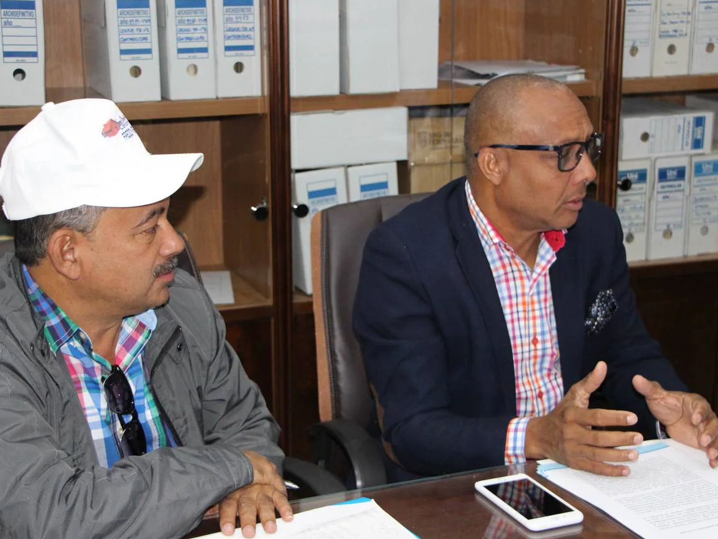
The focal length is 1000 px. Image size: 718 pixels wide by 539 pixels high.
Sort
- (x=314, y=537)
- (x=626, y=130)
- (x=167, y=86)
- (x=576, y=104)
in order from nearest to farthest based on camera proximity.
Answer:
1. (x=314, y=537)
2. (x=576, y=104)
3. (x=167, y=86)
4. (x=626, y=130)

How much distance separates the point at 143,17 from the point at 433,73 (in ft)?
2.70

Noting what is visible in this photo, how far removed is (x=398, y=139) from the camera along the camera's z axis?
9.15 ft

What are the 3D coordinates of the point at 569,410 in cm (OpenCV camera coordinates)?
(33, 22, 156)

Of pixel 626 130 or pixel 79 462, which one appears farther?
pixel 626 130

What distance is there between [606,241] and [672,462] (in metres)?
0.66

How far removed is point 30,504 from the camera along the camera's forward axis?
1.28 metres

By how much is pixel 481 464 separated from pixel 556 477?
0.81 ft

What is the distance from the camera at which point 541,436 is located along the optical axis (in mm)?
1610

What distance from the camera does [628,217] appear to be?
10.1 ft

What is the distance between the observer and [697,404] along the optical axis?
5.37ft

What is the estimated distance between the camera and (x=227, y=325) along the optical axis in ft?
8.79

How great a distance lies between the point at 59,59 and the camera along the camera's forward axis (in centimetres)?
263

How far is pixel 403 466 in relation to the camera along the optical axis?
1.88m

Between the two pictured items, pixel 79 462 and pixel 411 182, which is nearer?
pixel 79 462

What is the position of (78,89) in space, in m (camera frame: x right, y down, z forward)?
(-0.73, -0.47, 2.62)

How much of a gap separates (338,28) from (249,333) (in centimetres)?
85

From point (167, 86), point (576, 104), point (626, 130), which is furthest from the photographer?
point (626, 130)

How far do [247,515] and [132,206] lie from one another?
1.59ft

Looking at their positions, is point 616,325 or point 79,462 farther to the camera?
point 616,325

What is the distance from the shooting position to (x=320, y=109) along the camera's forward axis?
266cm

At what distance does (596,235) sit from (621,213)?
1052mm

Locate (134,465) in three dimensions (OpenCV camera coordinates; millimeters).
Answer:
(-307, 268, 1371)
